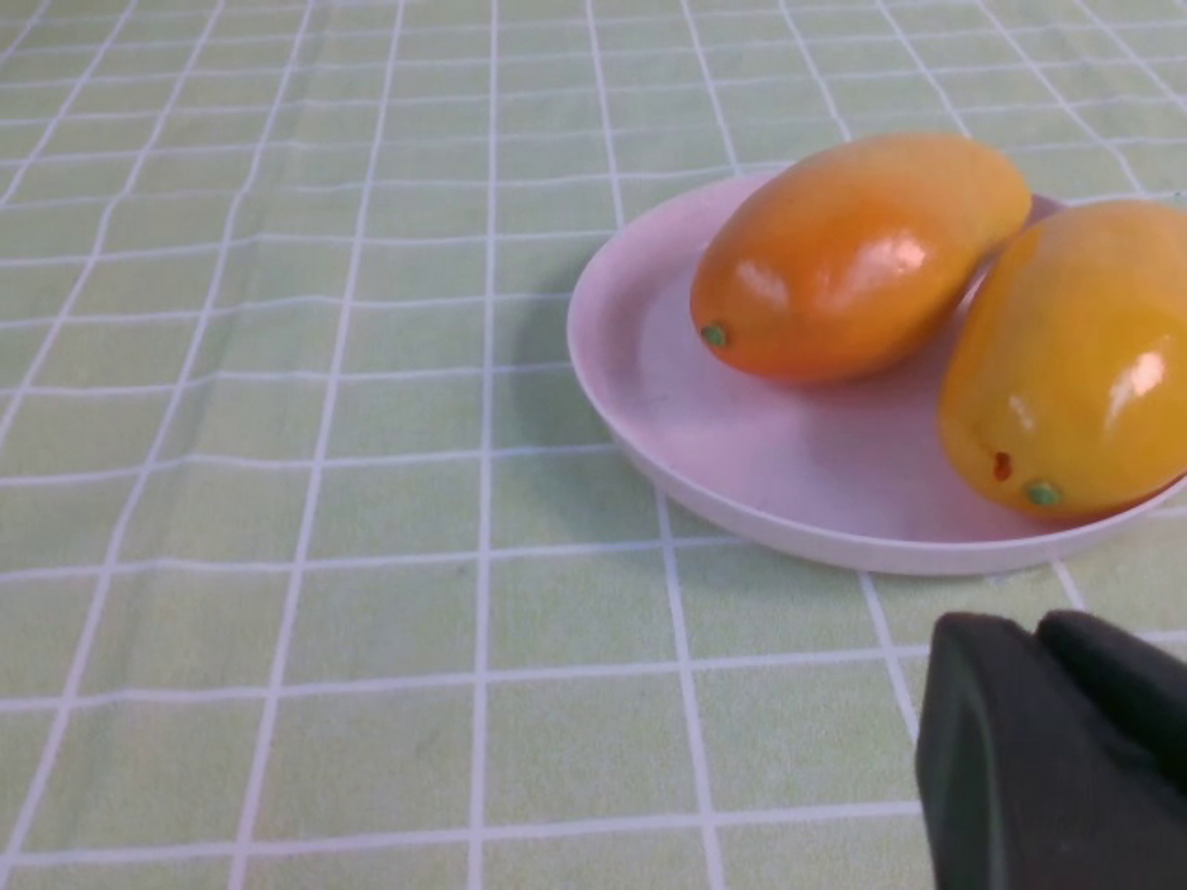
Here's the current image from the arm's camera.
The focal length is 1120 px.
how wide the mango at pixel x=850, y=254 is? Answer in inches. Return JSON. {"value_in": 2.5}
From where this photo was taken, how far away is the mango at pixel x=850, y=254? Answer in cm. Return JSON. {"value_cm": 29.5}
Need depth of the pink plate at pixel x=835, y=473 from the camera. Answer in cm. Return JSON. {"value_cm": 30.6}
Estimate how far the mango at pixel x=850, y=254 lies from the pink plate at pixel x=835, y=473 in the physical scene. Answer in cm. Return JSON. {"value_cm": 5.9}
